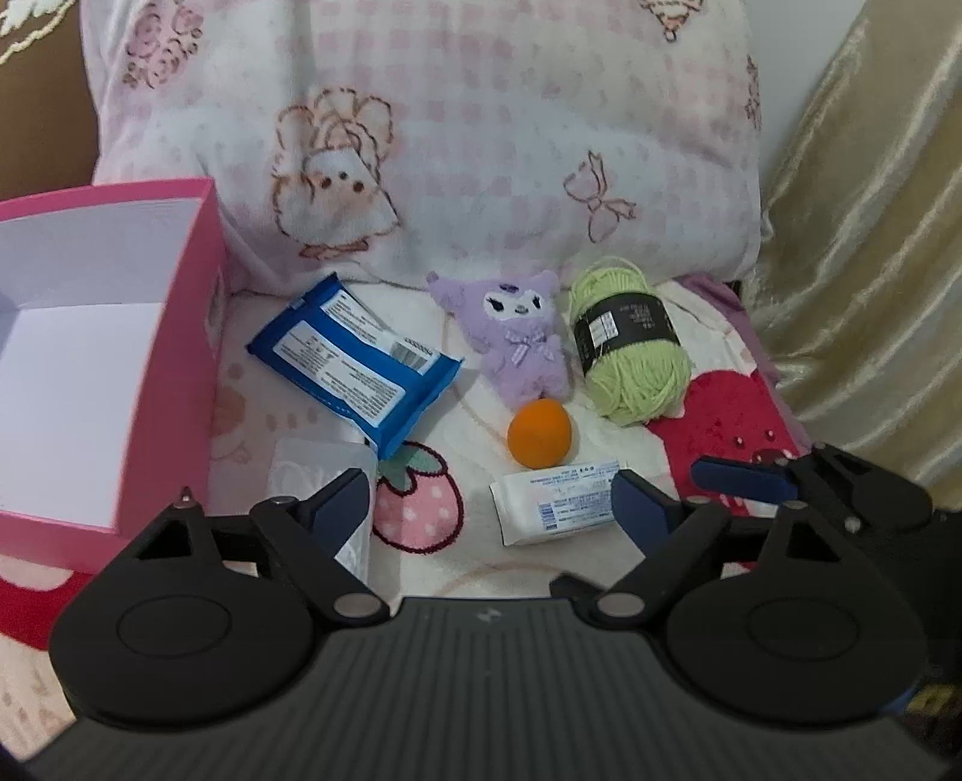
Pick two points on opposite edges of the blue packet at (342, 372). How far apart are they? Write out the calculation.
Real size ≈ 6.5 cm
Opposite edges: (319, 401), (383, 322)
Size in the image = √((383 - 319)² + (401 - 322)²) = 102 px
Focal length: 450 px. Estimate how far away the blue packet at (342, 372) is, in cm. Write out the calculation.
Depth = focal length · real size / size in the image = 450 · 6.5 / 102 = 28.7 cm
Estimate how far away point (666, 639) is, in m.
0.051
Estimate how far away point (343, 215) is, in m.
0.292
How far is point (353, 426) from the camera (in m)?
0.271
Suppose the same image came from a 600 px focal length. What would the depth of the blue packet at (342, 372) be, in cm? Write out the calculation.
Depth = focal length · real size / size in the image = 600 · 6.5 / 102 = 38.2 cm
